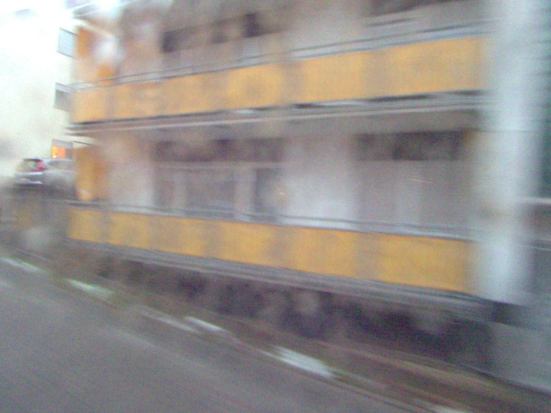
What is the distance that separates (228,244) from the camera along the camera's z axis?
25.9ft

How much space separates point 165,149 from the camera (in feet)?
34.5

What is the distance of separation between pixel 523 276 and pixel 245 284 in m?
5.27

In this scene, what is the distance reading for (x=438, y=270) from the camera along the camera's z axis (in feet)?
21.0

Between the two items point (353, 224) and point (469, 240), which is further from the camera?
point (353, 224)

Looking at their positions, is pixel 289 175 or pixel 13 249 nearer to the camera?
pixel 13 249

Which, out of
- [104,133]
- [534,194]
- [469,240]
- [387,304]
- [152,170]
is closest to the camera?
[469,240]

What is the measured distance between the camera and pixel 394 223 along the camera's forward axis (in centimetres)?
822

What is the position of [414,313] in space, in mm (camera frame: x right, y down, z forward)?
(2541, 1910, 8030)

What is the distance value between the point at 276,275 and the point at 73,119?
21.1ft

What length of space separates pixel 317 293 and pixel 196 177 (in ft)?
13.8

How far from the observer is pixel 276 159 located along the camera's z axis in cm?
919

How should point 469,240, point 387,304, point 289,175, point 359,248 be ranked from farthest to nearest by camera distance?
point 289,175 → point 387,304 → point 359,248 → point 469,240

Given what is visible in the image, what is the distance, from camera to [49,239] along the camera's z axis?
31.2ft

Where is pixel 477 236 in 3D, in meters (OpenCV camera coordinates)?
(3.40, 0.49, 7.53)

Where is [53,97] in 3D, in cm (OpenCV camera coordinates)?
(-1128, -536, 2012)

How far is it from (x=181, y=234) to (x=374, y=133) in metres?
4.26

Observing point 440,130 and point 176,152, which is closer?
point 440,130

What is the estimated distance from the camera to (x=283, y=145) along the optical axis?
9124 mm

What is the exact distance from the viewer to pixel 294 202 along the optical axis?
900cm

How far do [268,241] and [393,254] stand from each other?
2129 millimetres

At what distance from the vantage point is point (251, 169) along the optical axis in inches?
381

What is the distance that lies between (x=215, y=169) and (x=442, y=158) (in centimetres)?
508
